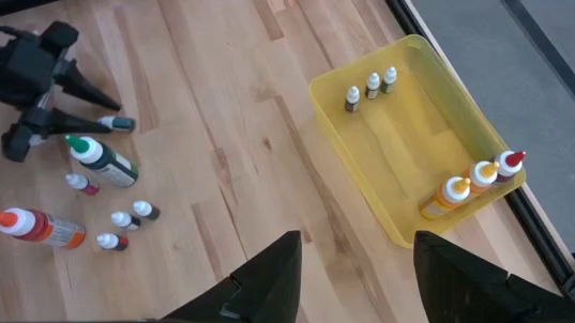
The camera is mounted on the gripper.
1. From the camera's view, a person staring at the white cap located at 353,92 hears 'look at the green-labelled bottle located at 96,156'. Which way do they turn, right or left?
a: right b: left
b
2. After a vertical flip of this frame, where would the green-labelled bottle located at 96,156 appear: right or left?
a: right b: left
b
3. Would the translucent yellow tray located at 418,133 have to move leftward in the picture to reach its centre?
a: yes b: no
a
4. Suppose a half-photo thumbnail must include the translucent yellow tray located at 418,133. Which half, right or left, should it show?
a: left b: right
b
